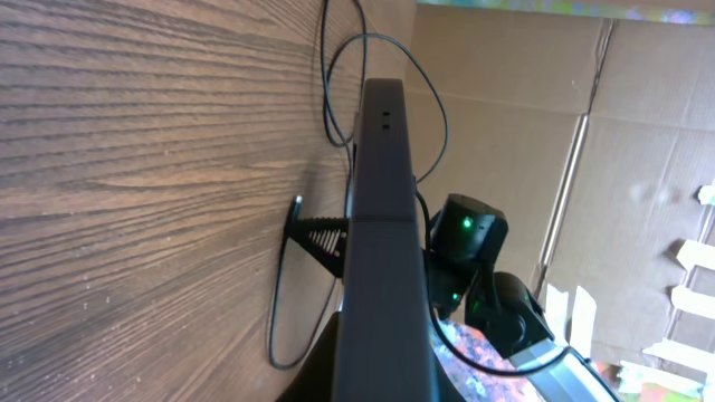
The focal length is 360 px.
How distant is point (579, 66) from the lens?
0.864 meters

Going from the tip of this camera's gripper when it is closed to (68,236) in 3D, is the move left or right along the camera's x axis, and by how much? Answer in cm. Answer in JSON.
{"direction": "left", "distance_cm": 13.5}

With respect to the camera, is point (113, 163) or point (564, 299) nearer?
point (113, 163)

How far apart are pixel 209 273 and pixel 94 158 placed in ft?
0.440

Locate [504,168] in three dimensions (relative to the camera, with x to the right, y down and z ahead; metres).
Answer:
(0.376, -0.087, 0.932)

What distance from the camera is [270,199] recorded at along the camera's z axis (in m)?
0.358

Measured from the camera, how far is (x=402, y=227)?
0.081 meters

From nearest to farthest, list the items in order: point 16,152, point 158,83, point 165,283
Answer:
point 16,152
point 158,83
point 165,283

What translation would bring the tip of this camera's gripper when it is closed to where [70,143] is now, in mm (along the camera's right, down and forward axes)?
(-128, -60, 66)

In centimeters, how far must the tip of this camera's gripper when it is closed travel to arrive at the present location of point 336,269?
28.8

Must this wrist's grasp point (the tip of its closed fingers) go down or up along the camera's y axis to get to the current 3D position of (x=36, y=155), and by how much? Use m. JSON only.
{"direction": "up", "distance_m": 0.053}

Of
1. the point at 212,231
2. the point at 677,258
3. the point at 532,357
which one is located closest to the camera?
the point at 212,231

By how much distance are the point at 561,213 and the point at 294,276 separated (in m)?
0.746

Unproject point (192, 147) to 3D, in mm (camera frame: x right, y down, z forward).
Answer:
(-109, -35, 237)

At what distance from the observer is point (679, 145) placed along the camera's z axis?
0.827 metres

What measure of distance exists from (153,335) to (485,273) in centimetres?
30.4

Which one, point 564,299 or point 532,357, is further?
point 564,299

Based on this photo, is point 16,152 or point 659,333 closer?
point 16,152

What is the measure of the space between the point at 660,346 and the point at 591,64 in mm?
715

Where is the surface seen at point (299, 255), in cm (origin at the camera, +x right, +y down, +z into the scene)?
(-7.4, 6.8, 46.2)

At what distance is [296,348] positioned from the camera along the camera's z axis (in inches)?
20.67

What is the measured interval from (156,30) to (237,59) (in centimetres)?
7.5

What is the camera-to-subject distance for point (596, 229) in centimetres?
89.1

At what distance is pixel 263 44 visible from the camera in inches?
11.46

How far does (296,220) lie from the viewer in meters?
0.408

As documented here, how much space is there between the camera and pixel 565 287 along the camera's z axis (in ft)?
3.048

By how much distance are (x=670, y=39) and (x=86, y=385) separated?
115.8 centimetres
